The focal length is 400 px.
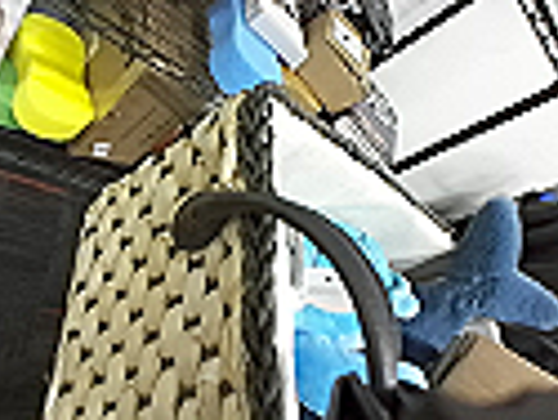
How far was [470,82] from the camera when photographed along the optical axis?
4.789ft

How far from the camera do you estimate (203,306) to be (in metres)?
0.182

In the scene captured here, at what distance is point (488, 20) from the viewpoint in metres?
1.267

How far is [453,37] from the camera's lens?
131.3 centimetres

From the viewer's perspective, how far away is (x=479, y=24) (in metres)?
1.276

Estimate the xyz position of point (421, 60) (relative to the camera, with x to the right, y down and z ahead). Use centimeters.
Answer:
(49.4, -51.7, 137.8)

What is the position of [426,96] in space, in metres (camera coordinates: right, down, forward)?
(0.560, -0.432, 1.510)

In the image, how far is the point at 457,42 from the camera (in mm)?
1326

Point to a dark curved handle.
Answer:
(328, 239)

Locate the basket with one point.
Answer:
(162, 301)

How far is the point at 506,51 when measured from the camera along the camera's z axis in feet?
4.446

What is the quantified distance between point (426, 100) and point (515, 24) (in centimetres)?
36.9

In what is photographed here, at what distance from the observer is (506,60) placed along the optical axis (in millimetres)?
1386
